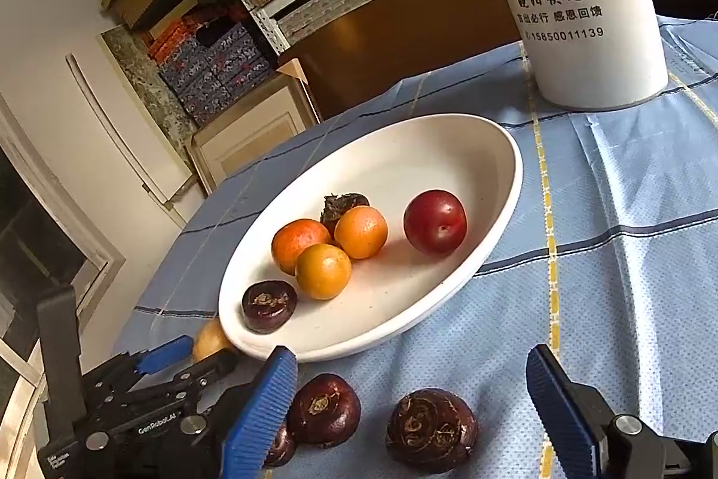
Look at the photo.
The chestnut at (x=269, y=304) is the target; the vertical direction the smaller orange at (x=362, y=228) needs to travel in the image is down.
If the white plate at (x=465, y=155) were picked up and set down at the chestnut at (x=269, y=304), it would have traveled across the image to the left.
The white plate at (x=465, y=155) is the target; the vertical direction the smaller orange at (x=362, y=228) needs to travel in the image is up.
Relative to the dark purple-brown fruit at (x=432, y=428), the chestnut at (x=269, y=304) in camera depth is farther.
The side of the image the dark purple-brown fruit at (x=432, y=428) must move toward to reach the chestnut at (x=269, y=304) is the left.
